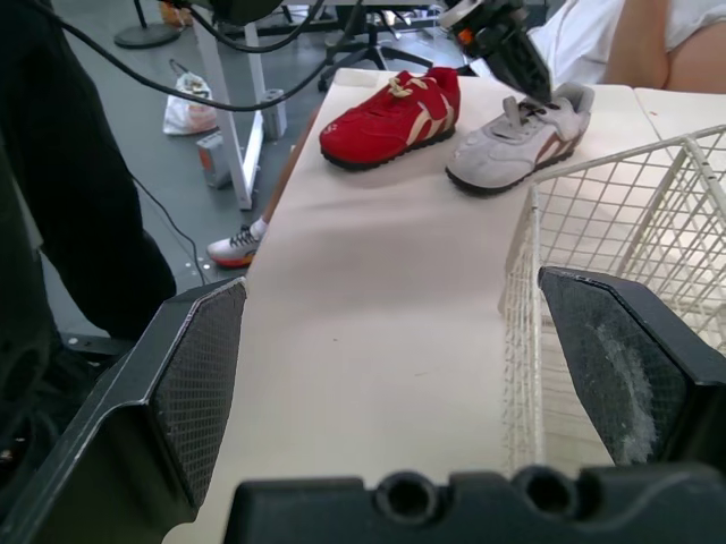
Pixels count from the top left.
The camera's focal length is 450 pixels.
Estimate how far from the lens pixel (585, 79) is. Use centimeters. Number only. 88.3
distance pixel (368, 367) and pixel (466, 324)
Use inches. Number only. 3.0
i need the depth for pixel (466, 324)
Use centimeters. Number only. 30.8
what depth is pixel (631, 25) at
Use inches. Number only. 31.0
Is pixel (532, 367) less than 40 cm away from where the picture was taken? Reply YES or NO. YES
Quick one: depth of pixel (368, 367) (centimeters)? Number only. 28.5
